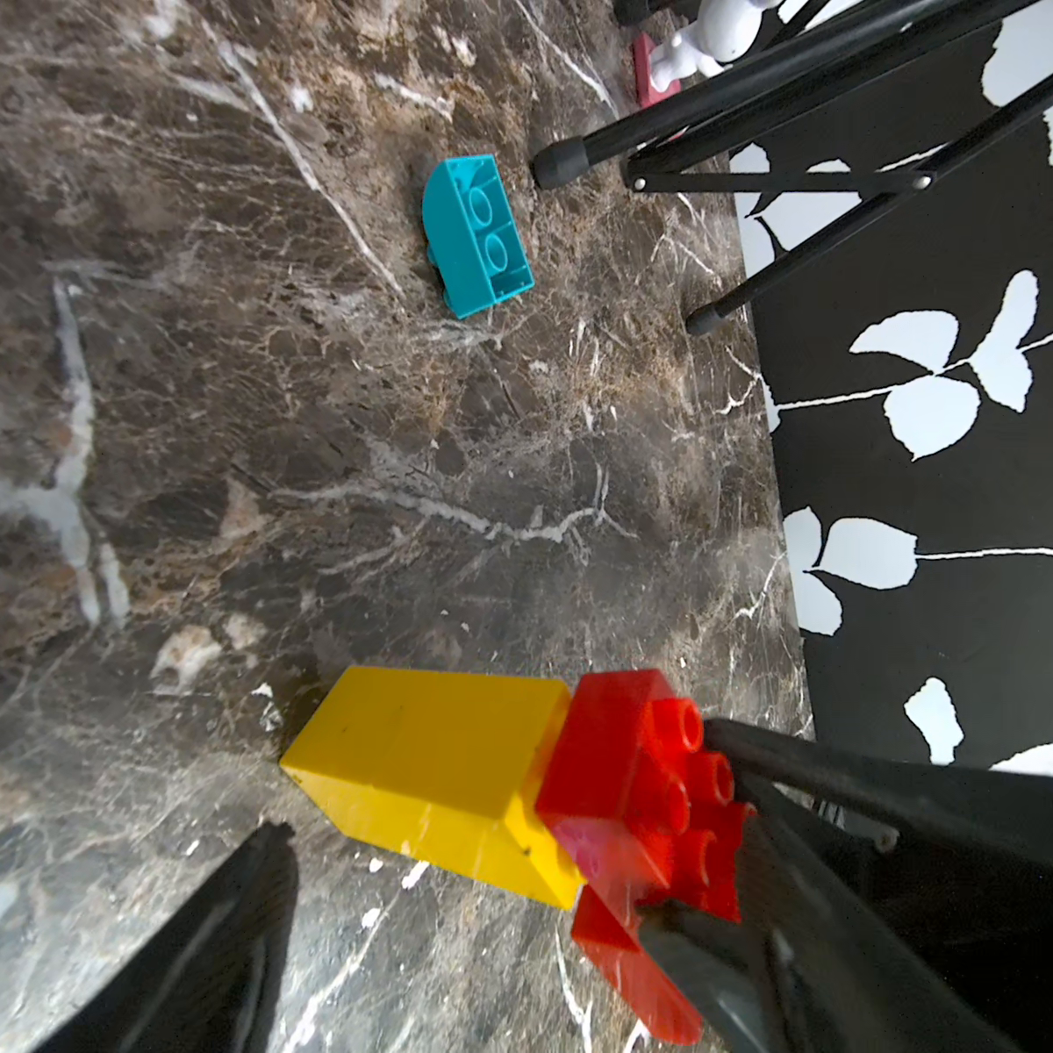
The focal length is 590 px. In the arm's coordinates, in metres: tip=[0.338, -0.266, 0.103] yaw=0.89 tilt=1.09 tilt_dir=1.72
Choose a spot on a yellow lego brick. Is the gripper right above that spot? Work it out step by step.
Yellow lego brick: at (420, 755)
Spot straight below the gripper: (232, 785)
Error right in the picture ~ 0.018 m
Error up in the picture ~ 0.008 m
Picture right, in the arm's axes = (cos(yaw), sin(yaw)) = (cos(0.89), sin(0.89)) = (0.629, 0.777)
Picture up, in the arm's axes = (-sin(yaw), cos(yaw)) = (-0.777, 0.629)
Move = error right * picture right + error up * picture up = 0.018 * (0.629, 0.777) + 0.008 * (-0.777, 0.629) = (0.005, 0.019) m
New position = tip + move = (0.338, -0.266) + (0.005, 0.019) = (0.343, -0.247) m
Distance to move = sqrt(0.005**2 + 0.019**2) = 0.01965 m
Lined up (within 0.02 m)? 0.01965 < 0.02, so yes
